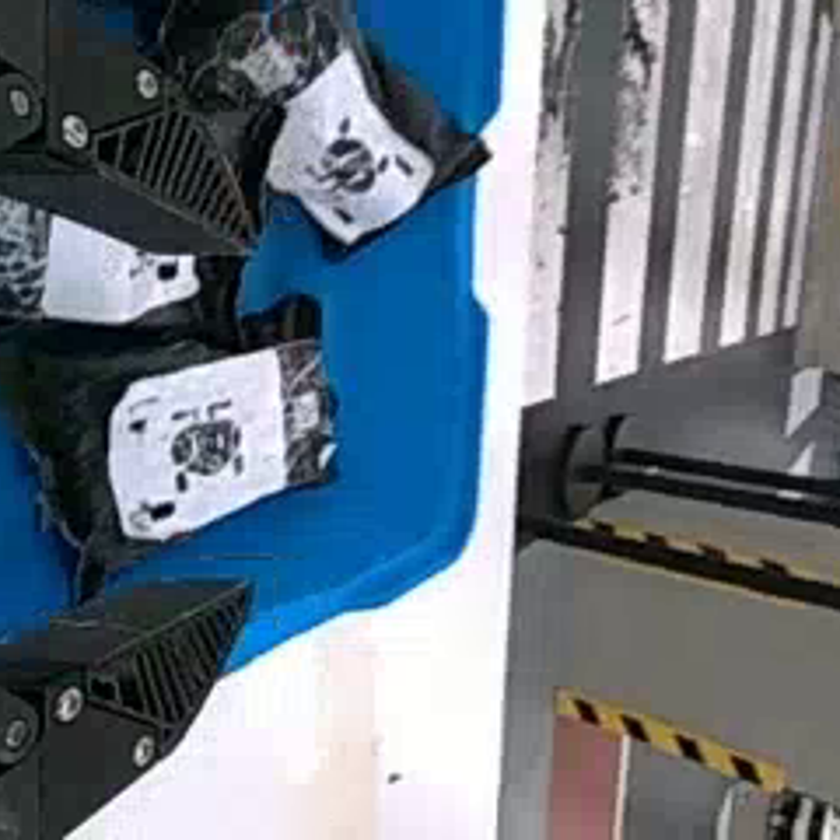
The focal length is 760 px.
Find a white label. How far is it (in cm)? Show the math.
Location: (197, 446)
Edges: (111, 469), (285, 427)
Size in the image = sqrt((285 - 111)**2 + (469 - 427)**2) = 179 px
Real size ~ 6.4 cm
Distance from the camera = focal length * real size / size in the image = 760 * 6.4 / 179 = 27.2 cm
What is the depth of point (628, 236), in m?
2.712
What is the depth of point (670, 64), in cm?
281.8
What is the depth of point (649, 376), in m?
3.154
